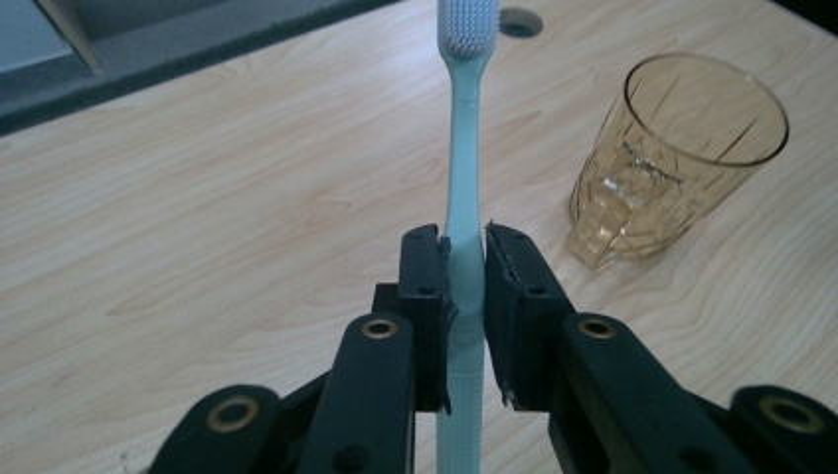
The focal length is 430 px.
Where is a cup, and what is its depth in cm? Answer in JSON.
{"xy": [694, 131], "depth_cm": 25.5}
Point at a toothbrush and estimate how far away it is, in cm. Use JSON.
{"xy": [467, 26], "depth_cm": 9.4}
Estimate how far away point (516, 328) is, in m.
0.077
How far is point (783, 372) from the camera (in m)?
0.240
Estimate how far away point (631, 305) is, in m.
0.259
